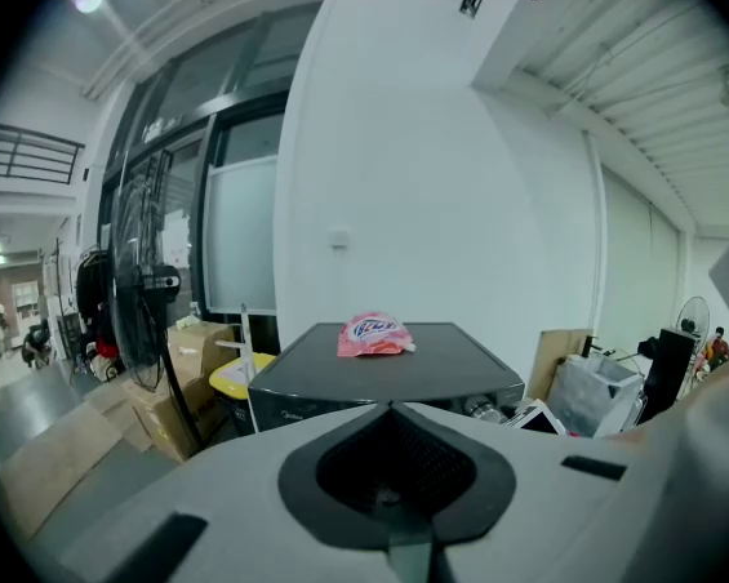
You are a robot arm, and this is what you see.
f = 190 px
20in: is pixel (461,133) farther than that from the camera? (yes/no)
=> Yes
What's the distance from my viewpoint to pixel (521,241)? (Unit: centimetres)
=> 94.9
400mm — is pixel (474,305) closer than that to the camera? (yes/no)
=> No
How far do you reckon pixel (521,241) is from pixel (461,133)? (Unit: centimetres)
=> 74.2
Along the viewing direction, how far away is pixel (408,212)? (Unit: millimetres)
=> 986
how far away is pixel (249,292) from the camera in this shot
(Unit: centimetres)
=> 145.6
